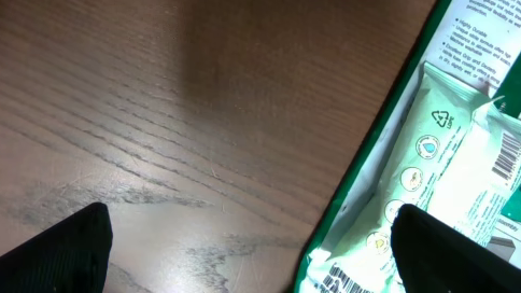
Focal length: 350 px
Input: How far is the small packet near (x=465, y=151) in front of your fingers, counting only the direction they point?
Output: Roughly 84 mm ahead of the tips.
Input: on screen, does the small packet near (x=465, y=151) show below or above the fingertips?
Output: In the photo, the small packet near (x=465, y=151) is above the fingertips.
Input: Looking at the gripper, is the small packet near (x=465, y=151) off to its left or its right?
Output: I'm going with right.
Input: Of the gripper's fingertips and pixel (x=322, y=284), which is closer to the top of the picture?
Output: The gripper's fingertips are closer to the top edge than pixel (x=322, y=284).
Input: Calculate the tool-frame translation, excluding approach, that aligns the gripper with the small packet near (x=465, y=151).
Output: Go 116 mm to the right and 35 mm down.
